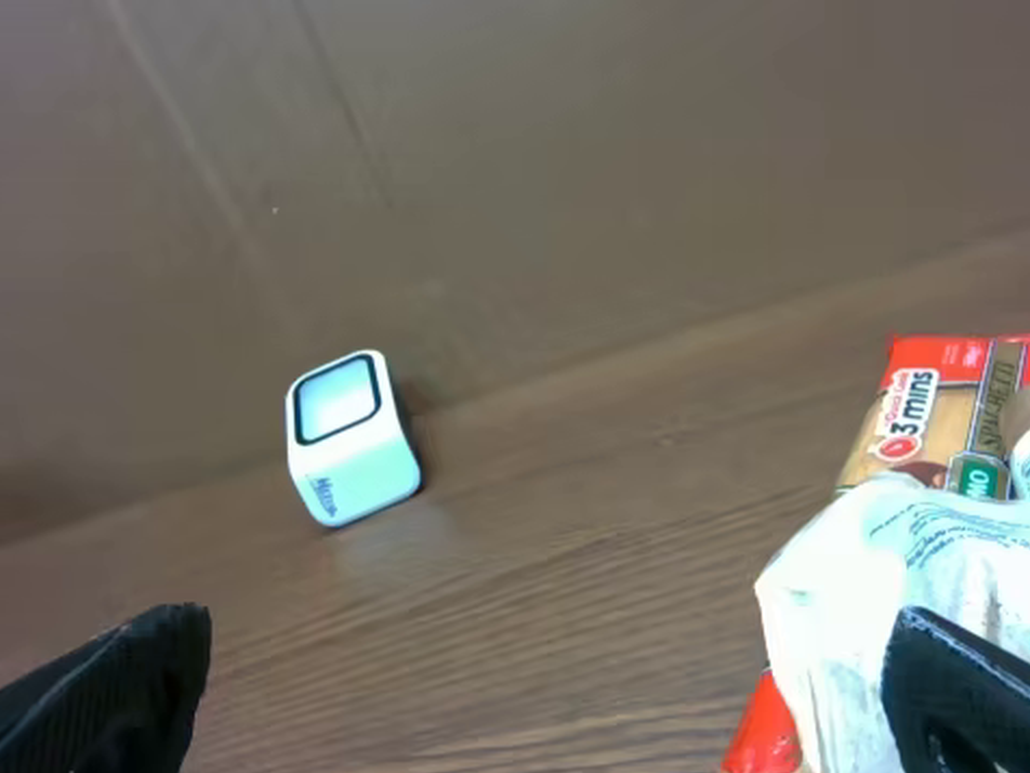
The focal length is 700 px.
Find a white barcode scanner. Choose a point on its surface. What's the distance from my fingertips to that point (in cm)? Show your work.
Where the fingertips would meet: at (539, 644), depth ≈ 9.5 cm
White barcode scanner: at (353, 462), depth ≈ 52.0 cm
Ahead = object depth − fingertip depth = 52.0 − 9.5 = 42.5 cm
Right of the fingertips ≈ -13.9 cm
Down from the fingertips ≈ 2.1 cm
Straight-line distance = √(ahead² + right² + down²) = √(42.5² + (-13.9)² + 2.1²) = 44.8 cm
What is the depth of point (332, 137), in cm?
56.6
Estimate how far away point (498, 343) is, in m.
0.637
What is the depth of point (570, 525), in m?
0.433
